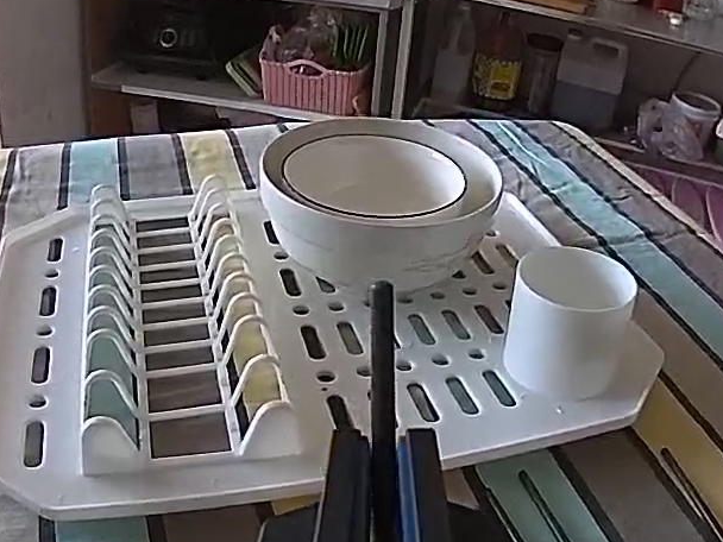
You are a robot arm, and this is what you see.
1. the spot where the white cup at (545, 319) is: what camera-relative move (left/right, up/down, forward/back) gets the white drying rack at (161, 361) there?
Right by 213 millimetres; up by 27 millimetres; back by 19 millimetres
2. Does the white cup measure over 100 millimetres across?
No
